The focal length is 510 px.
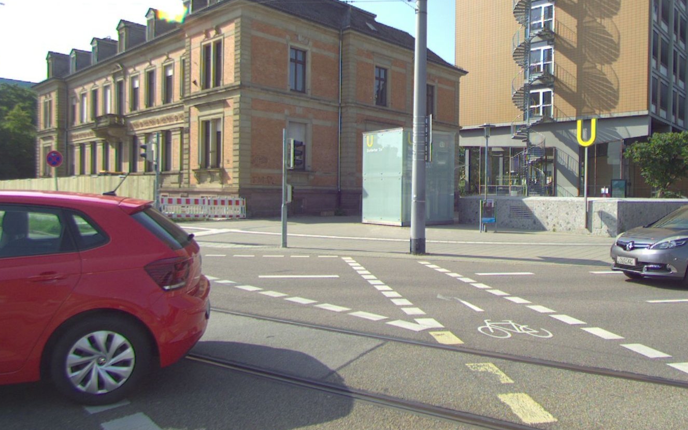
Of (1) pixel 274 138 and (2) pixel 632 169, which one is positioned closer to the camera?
(1) pixel 274 138

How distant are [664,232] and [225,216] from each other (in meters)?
20.6

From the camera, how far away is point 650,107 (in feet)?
121

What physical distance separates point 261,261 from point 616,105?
36.5 meters

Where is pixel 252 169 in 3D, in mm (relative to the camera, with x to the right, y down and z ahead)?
(-4725, -2298, 27247)

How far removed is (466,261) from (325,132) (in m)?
19.1

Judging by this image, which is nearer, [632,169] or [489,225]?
[489,225]

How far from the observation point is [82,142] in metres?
45.6

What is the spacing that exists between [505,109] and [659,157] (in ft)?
46.7

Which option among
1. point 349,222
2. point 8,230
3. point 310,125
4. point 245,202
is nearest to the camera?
point 8,230

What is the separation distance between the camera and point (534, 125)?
145 ft

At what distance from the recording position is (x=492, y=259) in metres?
13.1

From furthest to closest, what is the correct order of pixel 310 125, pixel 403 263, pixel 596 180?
pixel 596 180, pixel 310 125, pixel 403 263

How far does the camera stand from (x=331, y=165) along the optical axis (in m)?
31.0

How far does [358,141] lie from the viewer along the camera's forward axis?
103ft

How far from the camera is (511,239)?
17115 millimetres

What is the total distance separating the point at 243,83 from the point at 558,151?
2842cm

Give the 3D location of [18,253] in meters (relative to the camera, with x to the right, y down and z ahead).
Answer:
(-2.20, 0.25, 3.74)

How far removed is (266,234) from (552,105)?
3257cm

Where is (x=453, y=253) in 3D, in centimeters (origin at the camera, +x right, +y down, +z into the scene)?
(306, 103, 1416)

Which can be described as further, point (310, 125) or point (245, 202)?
point (310, 125)

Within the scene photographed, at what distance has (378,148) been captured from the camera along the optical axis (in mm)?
23411

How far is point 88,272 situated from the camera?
12.0ft
